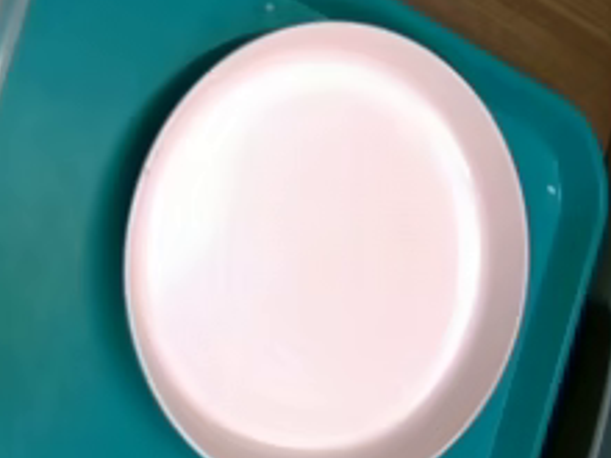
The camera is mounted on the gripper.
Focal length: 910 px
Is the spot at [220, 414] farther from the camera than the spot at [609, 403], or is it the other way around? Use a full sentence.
Of the spot at [220, 414] and the spot at [609, 403], the more distant from the viewpoint is the spot at [609, 403].
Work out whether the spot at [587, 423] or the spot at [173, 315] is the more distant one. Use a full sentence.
Between the spot at [587, 423] and the spot at [173, 315], the more distant from the lens is the spot at [587, 423].
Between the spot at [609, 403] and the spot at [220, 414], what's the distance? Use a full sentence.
The Euclidean distance from the spot at [609, 403] to the spot at [220, 414] measures 7.2 inches.
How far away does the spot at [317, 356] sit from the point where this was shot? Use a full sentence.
The spot at [317, 356] lies at roughly 14.6 inches from the camera.
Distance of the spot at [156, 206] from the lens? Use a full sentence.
The distance from the camera to the spot at [156, 206] comes out to 12.9 inches.
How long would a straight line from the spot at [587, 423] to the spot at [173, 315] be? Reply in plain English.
Straight-line distance, the spot at [587, 423] to the spot at [173, 315]: 8.0 inches.
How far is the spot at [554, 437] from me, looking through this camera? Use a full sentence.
Along the camera's viewing axis, the spot at [554, 437] is 16.8 inches out.
